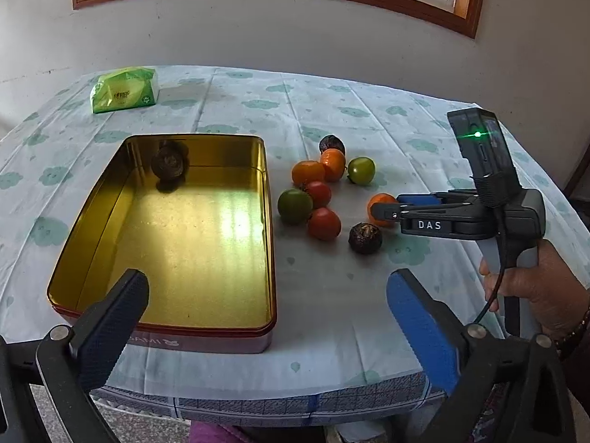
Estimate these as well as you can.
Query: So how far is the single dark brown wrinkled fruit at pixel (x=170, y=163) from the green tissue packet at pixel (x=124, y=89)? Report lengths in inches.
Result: ~10.4 in
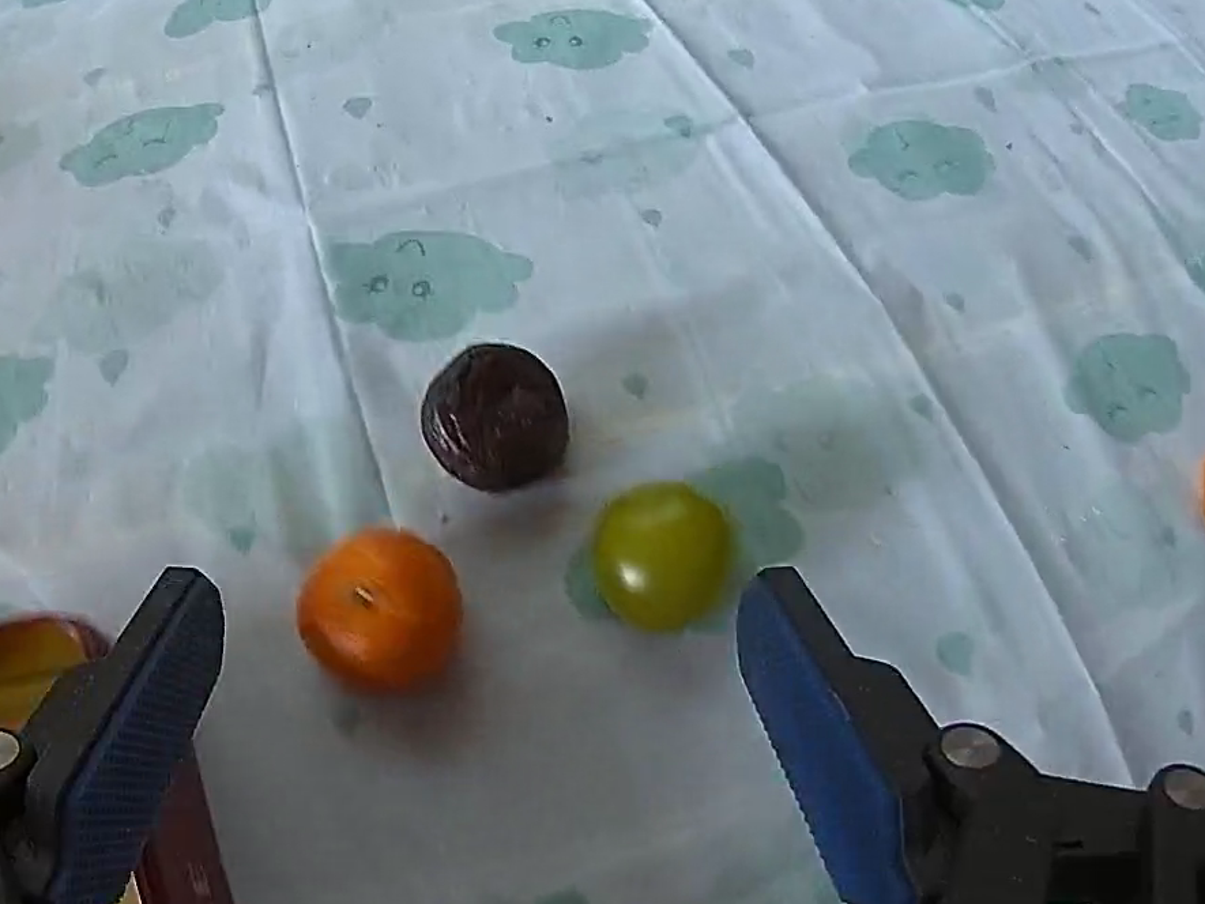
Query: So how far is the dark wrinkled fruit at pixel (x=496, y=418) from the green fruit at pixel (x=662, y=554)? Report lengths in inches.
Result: ~2.2 in
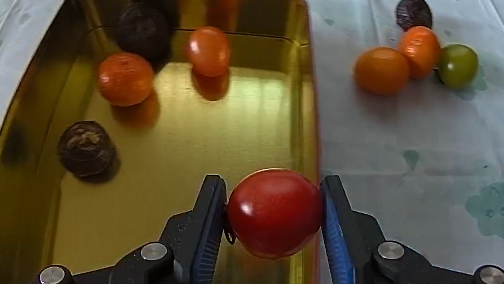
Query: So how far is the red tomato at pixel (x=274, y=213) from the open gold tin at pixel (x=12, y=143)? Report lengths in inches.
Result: ~6.4 in
